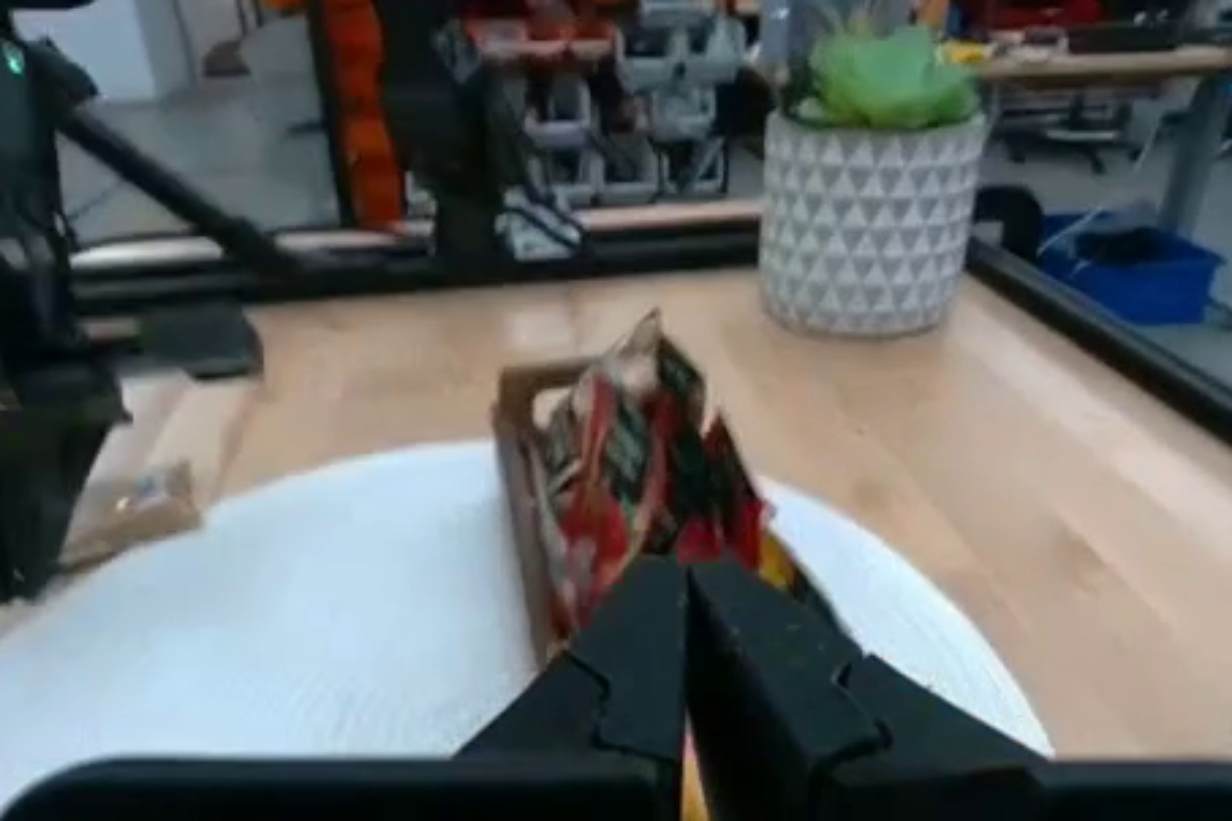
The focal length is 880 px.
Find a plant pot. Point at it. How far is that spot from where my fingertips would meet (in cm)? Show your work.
Where the fingertips would meet: at (681, 573), depth ≈ 10.9 cm
Plant pot: at (871, 191), depth ≈ 50.9 cm
Forward = object depth - fingertip depth = 50.9 - 10.9 = 40.0 cm
Right of the fingertips ≈ 15.0 cm
Down from the fingertips ≈ -15.4 cm
Straight-line distance = √(forward² + right² + down²) = √(40.0² + 15.0² + (-15.4)²) = 45.4 cm
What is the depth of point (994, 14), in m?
3.368
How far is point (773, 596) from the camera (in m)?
0.088
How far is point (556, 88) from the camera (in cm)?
213.3
